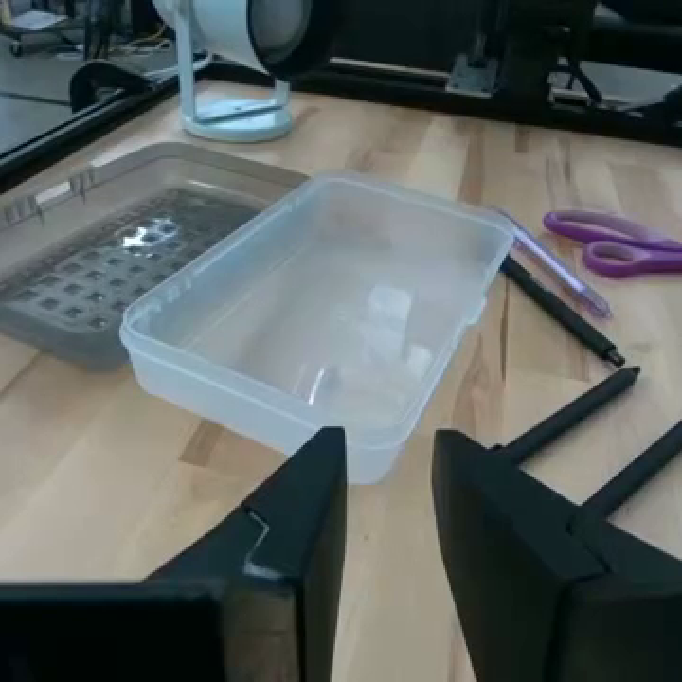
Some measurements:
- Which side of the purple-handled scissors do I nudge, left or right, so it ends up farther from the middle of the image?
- Left.
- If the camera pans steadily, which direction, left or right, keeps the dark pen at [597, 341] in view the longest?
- Right.
